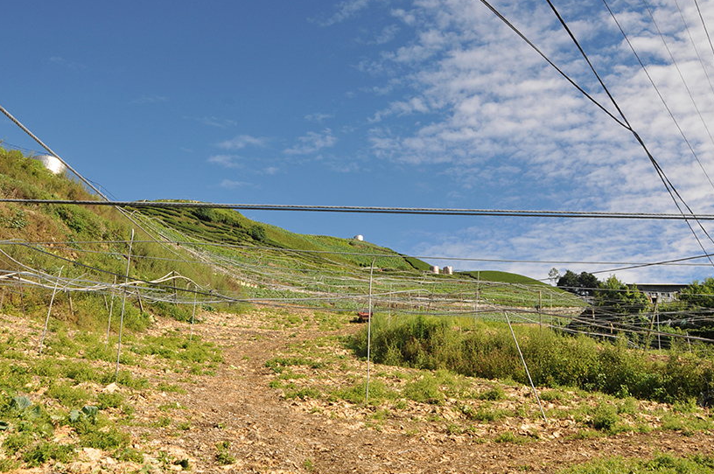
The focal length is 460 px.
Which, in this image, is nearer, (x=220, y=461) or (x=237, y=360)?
(x=220, y=461)

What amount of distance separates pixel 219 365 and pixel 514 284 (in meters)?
11.5

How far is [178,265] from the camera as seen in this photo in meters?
30.1

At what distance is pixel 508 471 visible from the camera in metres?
8.67

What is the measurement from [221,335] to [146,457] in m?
16.5

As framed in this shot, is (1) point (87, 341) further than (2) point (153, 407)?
Yes

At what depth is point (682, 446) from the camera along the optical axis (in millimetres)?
10575

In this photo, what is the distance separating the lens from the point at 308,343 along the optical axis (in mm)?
23084

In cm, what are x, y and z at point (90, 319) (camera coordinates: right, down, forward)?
(-1111, 346, 1948)

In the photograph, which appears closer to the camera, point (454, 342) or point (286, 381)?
point (286, 381)

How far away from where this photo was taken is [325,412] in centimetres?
1276

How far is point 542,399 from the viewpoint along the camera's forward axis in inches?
589

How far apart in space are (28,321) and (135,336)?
376 centimetres

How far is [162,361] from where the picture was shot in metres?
16.5

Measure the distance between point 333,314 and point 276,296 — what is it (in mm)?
7165

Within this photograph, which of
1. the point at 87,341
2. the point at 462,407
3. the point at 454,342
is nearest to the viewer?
the point at 462,407

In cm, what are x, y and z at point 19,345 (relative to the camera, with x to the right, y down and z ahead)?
(-1001, 321, 1389)

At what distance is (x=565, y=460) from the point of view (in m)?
9.37

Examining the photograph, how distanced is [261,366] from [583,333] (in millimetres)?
12869

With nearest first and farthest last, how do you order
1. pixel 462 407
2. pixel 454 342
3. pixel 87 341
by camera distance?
pixel 462 407 → pixel 87 341 → pixel 454 342

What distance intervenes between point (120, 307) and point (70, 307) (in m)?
2.69

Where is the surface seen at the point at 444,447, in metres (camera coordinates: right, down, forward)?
(1.96, 4.68, 10.40)

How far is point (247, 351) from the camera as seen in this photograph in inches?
841
